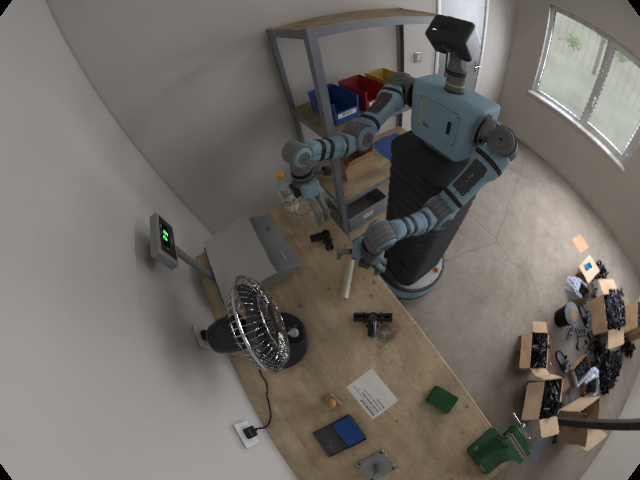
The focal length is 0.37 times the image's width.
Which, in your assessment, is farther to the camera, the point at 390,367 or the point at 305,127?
the point at 305,127

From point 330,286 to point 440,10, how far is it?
2.060 m

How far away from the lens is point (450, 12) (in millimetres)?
1011

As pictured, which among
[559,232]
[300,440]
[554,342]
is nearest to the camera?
[300,440]

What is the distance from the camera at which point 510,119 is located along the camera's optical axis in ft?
7.381

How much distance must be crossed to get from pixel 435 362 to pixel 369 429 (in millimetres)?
311

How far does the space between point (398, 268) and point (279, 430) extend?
1.084 metres

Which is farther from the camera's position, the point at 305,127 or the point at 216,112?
the point at 305,127

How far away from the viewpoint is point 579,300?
116.5cm

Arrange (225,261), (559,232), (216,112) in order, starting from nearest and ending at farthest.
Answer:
(225,261), (216,112), (559,232)

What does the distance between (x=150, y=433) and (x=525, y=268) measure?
2482 mm

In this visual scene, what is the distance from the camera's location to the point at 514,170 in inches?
80.49

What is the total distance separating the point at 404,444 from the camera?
52.1 cm

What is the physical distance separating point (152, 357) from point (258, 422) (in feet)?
1.481

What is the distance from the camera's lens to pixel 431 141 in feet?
2.250

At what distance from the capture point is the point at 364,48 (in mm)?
1090

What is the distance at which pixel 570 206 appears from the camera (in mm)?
1653

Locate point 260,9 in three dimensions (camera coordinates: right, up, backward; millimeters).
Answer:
(-275, 1067, -689)

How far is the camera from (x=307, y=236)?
3.226 ft

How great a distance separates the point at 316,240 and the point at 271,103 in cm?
81.5

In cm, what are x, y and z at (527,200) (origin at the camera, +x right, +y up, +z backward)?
(224.8, 42.8, -182.3)

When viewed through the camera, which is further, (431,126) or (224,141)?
(224,141)

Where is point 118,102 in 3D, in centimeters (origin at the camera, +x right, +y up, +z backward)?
(-91.4, 62.3, -65.4)
